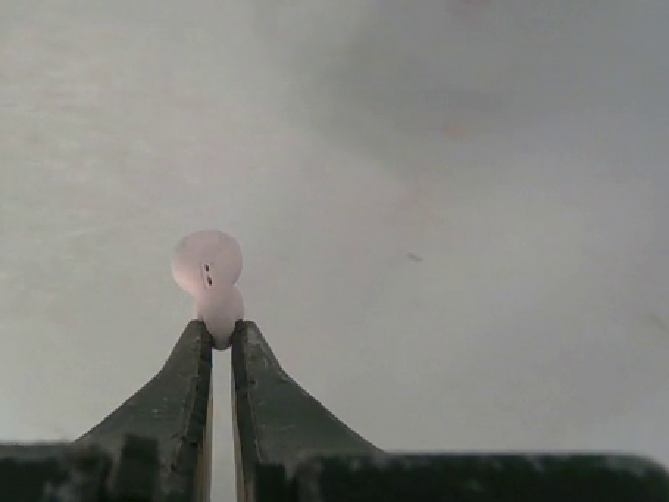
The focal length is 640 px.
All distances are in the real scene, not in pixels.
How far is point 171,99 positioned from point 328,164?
0.049m

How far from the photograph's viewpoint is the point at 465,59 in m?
0.170

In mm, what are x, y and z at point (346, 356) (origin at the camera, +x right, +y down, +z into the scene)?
(3, 38, 233)

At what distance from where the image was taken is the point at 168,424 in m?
0.082

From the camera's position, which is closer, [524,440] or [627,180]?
[627,180]

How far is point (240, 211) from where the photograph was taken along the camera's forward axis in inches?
7.77

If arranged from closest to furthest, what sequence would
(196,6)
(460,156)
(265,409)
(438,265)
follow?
(265,409), (196,6), (460,156), (438,265)

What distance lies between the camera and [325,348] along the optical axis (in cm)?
23.1

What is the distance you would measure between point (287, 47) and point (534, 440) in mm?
178

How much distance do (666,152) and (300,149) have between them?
0.321 feet

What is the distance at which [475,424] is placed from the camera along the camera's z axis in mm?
253

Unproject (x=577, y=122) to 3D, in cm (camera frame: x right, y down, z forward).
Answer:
(6.3, -3.4, 18.1)

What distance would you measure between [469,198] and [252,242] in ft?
0.221

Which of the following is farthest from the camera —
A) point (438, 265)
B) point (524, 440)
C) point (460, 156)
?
point (524, 440)

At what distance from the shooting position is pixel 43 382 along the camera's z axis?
24.6 cm

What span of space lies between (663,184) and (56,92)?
0.567 feet

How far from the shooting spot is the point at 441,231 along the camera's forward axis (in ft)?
0.661

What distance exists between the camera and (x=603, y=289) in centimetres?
21.4

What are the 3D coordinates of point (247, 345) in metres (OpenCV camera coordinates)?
(-0.017, 0.018, 0.119)

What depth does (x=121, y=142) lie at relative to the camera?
183 millimetres

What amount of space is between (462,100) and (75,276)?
0.139 meters

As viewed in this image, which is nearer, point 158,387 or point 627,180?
point 158,387

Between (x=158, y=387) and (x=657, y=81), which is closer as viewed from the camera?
(x=158, y=387)
